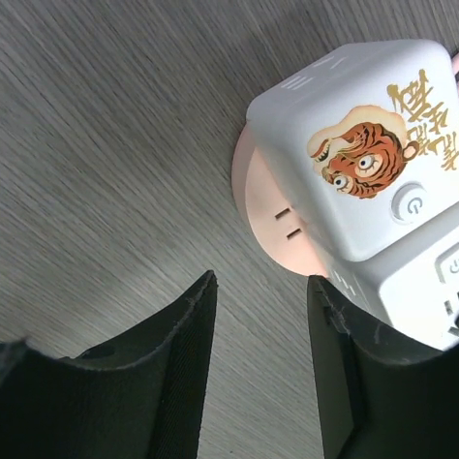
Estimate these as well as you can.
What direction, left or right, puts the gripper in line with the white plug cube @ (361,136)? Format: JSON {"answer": "right"}
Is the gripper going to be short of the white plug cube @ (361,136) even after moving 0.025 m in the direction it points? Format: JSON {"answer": false}
